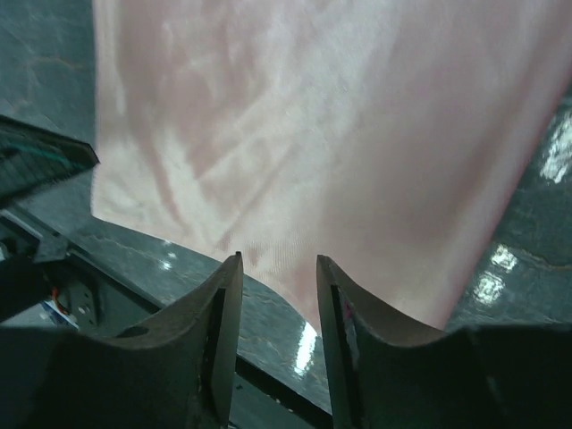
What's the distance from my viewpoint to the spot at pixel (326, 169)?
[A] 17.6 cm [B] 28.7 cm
A
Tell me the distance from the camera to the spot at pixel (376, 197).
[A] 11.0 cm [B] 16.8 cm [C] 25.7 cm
B
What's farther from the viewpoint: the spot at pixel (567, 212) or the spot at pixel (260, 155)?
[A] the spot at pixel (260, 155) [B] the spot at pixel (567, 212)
A
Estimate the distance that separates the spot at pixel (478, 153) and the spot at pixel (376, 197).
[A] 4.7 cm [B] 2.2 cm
A
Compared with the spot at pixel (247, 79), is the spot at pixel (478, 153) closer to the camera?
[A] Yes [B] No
A
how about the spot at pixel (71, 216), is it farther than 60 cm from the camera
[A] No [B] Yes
A
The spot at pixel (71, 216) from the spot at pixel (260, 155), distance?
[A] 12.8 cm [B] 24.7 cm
B
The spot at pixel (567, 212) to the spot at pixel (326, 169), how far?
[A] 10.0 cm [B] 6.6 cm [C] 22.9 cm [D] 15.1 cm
A
